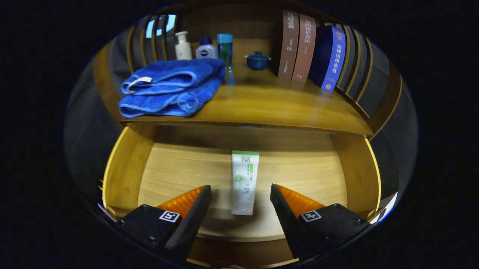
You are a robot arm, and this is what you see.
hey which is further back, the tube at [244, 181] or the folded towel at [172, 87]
The tube

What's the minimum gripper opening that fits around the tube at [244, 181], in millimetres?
43mm

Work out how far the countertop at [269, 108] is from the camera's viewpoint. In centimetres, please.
16.8cm

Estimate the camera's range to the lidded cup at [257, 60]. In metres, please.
0.254m

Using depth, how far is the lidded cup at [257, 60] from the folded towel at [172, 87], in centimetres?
23.9cm

